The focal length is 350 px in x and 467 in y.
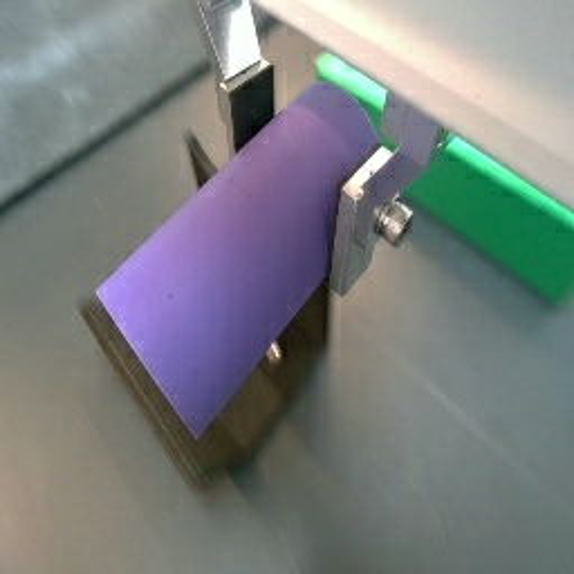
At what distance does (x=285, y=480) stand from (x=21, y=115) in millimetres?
345

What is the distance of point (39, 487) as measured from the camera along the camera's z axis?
0.679 ft

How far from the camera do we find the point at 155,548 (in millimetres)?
188

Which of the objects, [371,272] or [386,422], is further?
[371,272]

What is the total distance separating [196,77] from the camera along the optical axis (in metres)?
0.409

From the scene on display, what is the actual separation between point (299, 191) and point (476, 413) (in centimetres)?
16.3

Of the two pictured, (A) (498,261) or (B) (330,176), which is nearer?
(B) (330,176)

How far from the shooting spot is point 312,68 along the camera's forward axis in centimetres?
40.2

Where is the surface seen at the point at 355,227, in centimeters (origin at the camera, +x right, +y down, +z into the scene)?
(2.5, -1.5, 11.9)

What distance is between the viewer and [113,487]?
20.4cm

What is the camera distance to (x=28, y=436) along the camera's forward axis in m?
0.222

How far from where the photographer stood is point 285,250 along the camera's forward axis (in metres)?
0.123

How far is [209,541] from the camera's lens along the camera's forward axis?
0.188 m

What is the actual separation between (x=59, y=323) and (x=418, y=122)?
0.267 m

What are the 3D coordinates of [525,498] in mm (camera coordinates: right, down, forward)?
(132, 86, 187)

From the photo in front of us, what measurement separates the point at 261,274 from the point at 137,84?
335 millimetres

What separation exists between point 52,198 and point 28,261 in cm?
5.8

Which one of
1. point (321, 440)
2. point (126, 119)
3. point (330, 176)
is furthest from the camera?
point (126, 119)

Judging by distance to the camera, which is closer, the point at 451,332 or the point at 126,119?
the point at 451,332

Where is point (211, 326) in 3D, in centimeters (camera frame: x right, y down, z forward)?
(-2.2, 0.9, 11.1)

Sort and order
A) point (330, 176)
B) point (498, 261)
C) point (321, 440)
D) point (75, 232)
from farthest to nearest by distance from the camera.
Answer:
point (75, 232)
point (498, 261)
point (321, 440)
point (330, 176)

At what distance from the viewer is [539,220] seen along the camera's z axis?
22.2cm

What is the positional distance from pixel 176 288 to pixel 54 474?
16.7 cm
